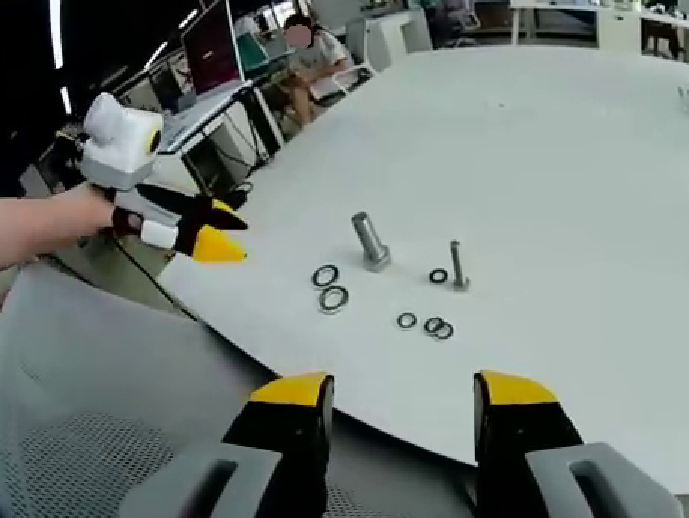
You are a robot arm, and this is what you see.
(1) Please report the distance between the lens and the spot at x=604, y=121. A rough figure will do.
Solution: About 38 centimeters
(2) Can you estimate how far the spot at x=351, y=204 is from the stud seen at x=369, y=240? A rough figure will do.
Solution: About 15 centimeters
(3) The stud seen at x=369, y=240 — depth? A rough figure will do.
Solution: About 33 centimeters
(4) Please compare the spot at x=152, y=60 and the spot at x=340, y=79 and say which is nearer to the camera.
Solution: The spot at x=340, y=79
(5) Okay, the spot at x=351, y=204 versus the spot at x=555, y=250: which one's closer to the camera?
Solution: The spot at x=555, y=250
